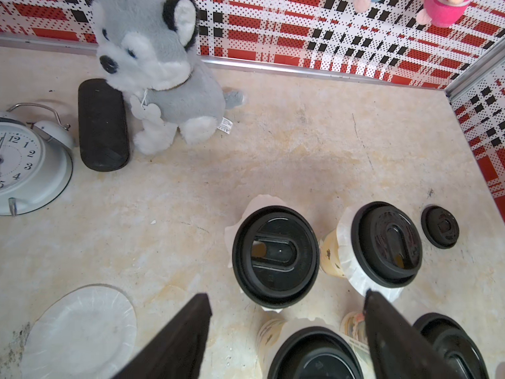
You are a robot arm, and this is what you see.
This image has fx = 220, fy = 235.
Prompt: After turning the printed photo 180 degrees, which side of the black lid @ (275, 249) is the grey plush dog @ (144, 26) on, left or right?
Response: right

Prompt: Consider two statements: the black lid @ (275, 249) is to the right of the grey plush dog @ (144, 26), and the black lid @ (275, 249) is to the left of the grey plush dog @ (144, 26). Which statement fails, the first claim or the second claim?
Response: the second claim

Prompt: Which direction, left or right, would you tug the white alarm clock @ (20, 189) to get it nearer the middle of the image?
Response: right

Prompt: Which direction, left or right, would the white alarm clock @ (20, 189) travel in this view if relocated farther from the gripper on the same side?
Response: left

